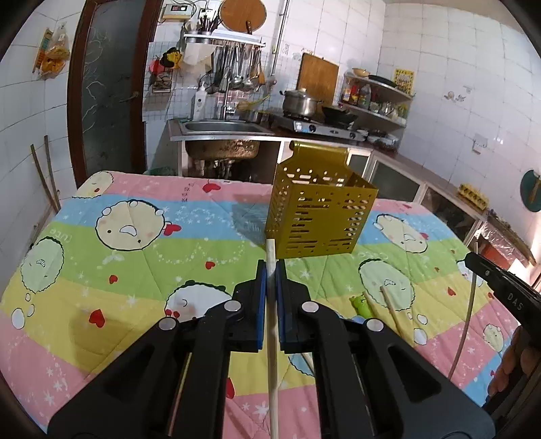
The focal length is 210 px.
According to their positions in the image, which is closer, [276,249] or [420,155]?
[276,249]

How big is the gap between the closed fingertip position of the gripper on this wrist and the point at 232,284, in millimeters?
152

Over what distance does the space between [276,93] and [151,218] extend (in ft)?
5.008

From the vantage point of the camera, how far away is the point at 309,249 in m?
0.327

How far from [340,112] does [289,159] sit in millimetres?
1388

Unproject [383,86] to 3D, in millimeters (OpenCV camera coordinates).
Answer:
(1080, -1231, 1499)

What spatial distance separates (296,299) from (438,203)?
1836mm

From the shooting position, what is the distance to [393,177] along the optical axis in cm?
144.7

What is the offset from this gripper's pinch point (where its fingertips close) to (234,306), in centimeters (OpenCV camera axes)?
(-1.3, 0.0, -5.8)

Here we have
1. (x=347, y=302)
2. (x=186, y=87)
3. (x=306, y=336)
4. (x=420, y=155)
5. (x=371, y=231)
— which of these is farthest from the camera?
(x=420, y=155)

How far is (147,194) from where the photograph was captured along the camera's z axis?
1.290 ft

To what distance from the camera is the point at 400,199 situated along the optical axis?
1421 mm

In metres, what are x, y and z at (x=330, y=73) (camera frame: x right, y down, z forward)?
(0.558, -1.328, 1.568)

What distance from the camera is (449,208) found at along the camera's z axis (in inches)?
51.75

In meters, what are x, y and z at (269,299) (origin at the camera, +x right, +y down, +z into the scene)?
(0.000, 0.044, 0.105)

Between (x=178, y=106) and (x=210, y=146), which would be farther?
(x=178, y=106)

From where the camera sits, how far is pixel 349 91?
1722 mm

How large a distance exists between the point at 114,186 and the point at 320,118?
1.582m

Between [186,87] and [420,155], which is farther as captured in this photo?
[420,155]

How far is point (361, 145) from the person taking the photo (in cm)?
153.5

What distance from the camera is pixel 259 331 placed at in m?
0.065

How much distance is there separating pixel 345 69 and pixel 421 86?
823 mm

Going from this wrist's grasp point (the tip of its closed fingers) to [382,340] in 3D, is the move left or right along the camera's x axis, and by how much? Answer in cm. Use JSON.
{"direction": "right", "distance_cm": 3.6}

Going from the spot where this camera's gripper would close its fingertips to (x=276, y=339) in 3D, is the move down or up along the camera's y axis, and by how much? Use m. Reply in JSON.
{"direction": "down", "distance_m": 0.032}

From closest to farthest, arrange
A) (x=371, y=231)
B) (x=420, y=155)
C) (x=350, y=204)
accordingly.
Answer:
(x=350, y=204) < (x=371, y=231) < (x=420, y=155)

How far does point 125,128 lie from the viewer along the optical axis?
3.717 feet

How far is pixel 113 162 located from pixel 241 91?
3.619 ft
